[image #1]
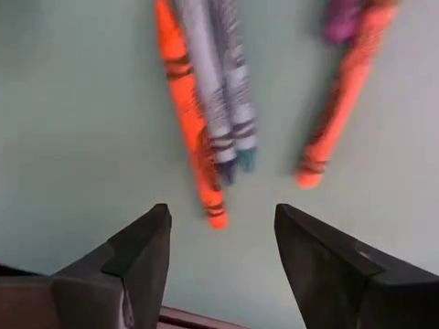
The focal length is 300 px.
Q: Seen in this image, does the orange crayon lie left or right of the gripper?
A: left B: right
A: B
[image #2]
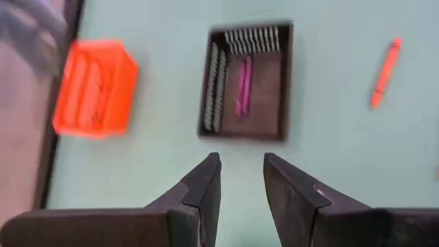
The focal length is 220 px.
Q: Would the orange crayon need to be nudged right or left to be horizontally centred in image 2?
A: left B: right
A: A
